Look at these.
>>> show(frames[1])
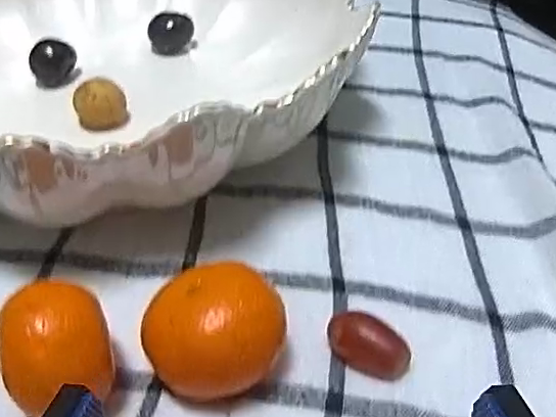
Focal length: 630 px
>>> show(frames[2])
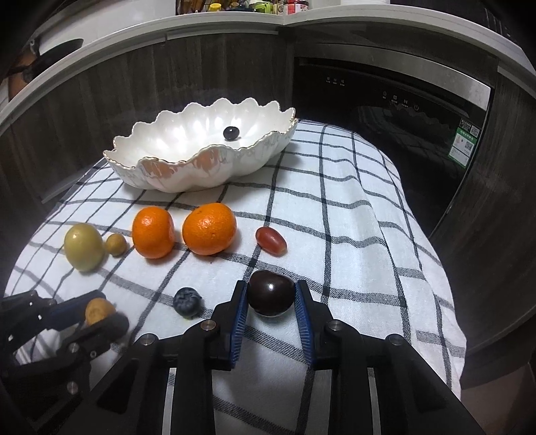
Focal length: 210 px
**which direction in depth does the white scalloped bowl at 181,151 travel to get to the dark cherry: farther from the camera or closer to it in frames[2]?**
closer

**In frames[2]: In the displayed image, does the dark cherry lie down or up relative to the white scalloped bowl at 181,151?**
down

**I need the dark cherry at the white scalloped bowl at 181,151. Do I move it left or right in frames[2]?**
left

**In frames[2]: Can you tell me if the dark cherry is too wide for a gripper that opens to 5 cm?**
no

